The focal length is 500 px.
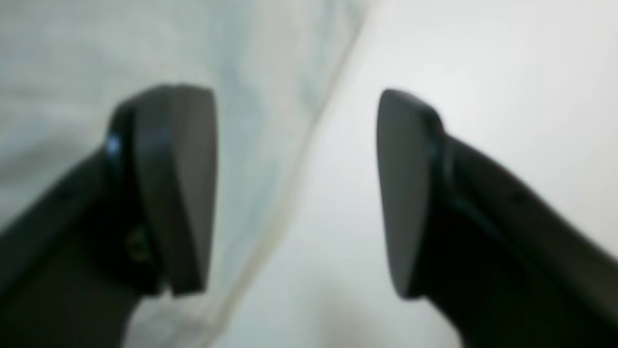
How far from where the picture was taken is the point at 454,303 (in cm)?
8.8

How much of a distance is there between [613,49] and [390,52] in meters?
0.142

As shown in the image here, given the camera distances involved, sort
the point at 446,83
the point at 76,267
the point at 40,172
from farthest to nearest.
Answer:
the point at 446,83, the point at 40,172, the point at 76,267

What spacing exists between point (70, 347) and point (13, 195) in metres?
0.128

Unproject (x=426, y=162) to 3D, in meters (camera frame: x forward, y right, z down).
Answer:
(0.086, 0.020, -0.002)

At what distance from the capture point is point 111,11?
187mm

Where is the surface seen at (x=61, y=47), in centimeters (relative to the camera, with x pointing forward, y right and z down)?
(18.2, -9.3, -4.7)

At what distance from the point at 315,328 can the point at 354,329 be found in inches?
0.76

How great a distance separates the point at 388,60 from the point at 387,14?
2.1 cm

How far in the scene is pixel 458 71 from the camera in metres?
0.244

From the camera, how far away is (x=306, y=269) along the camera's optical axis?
219mm

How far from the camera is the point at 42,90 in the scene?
0.590 feet

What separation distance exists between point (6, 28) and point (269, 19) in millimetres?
99

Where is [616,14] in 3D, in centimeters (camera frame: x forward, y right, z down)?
(27.9, 17.2, -8.9)

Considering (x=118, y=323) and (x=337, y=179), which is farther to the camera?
(x=337, y=179)

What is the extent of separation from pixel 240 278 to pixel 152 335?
41 mm

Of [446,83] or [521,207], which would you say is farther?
[446,83]

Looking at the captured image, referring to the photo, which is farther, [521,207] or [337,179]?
[337,179]

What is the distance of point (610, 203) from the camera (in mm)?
282

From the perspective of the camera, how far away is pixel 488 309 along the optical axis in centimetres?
7.8

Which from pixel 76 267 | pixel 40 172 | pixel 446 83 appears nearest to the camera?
pixel 76 267

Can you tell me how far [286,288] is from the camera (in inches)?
8.49

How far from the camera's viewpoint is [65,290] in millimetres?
72
